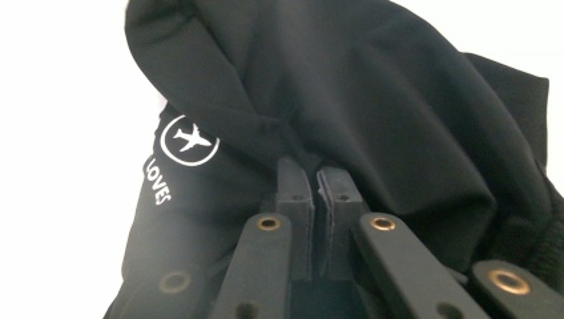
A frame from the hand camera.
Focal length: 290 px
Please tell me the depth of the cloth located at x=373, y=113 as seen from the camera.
Approx. 15.4 centimeters

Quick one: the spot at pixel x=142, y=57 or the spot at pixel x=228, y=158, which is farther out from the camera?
The spot at pixel x=142, y=57

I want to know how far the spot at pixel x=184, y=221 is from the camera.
Approx. 11.8 centimeters

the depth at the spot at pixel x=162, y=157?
Approx. 14.5 centimeters

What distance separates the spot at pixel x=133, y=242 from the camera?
Approx. 11.3 centimeters

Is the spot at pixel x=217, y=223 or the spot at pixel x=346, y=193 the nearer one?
The spot at pixel x=346, y=193

